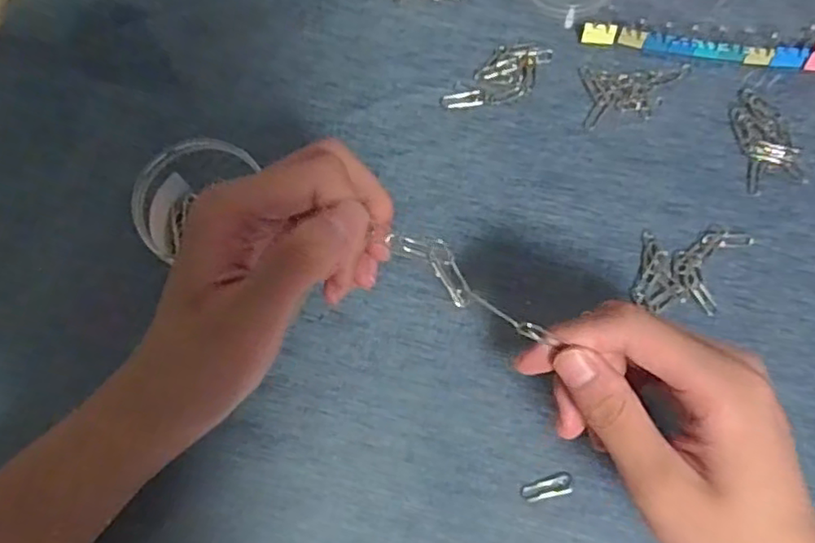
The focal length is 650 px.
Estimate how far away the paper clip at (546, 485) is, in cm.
33.4
